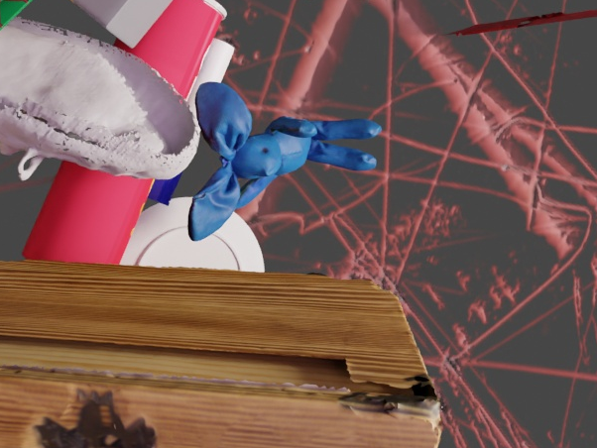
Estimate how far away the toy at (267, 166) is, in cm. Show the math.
Opposite edges: (200, 128), (380, 128)
Real size ≈ 14.0 cm
Apparent size = 380 − 200 = 180 px
Focal length ≈ 910 px
Distance from the camera = focal length × real size ÷ apparent size = 910 × 14.0 ÷ 180 = 70.8 cm
